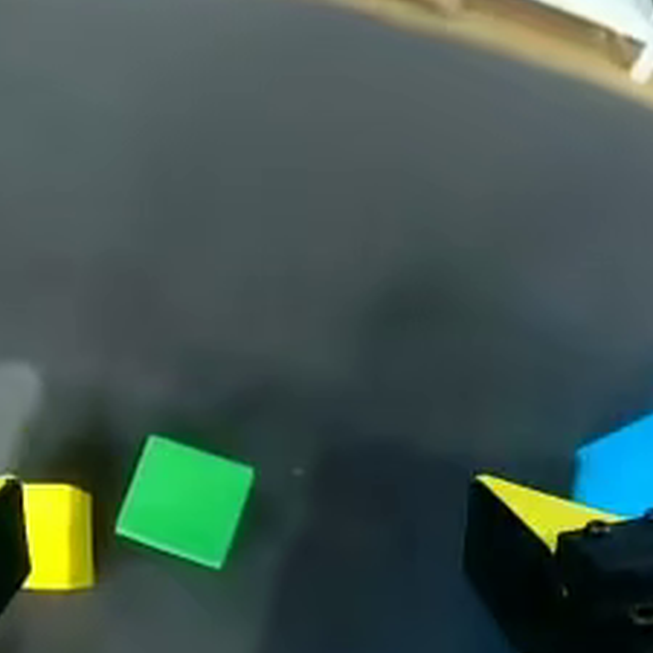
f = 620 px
Is the green cube's width under 70 mm?
(1) No
(2) Yes
2
Can you tell how far the green cube is from the camera?
(1) 836 mm
(2) 475 mm
(3) 270 mm
(4) 153 mm
4
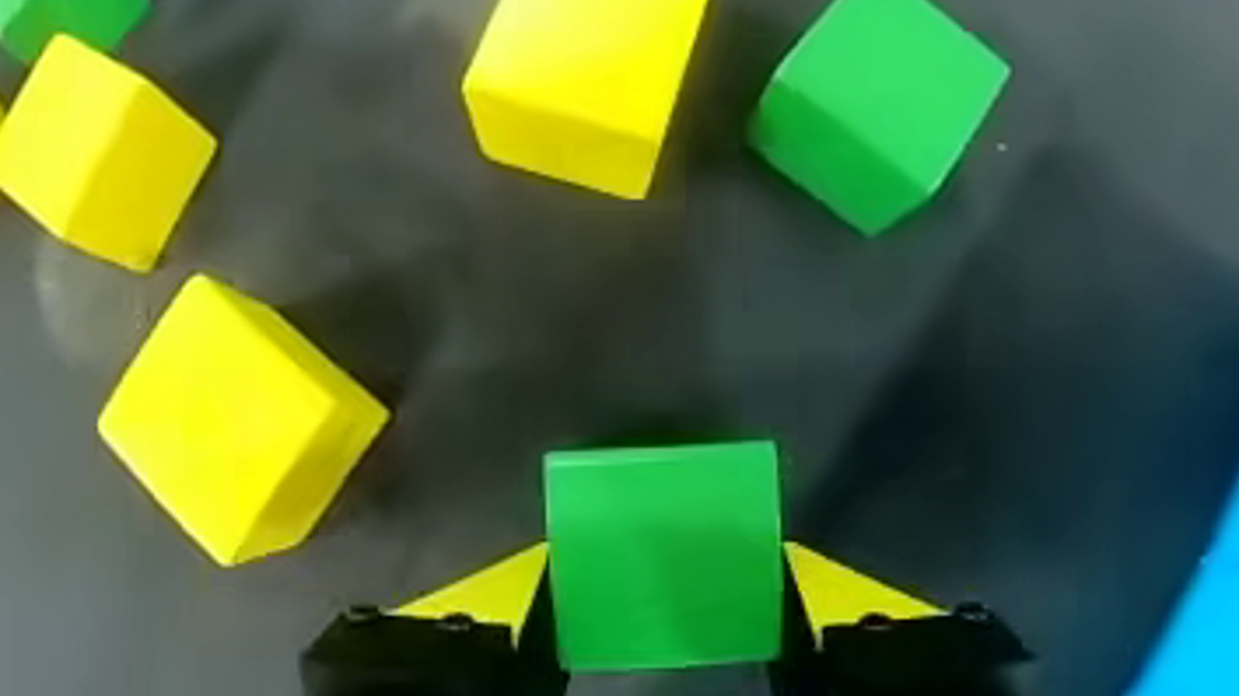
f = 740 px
Can you tell how far the yellow cubes is from the camera?
(1) 151 mm
(2) 98 mm
2
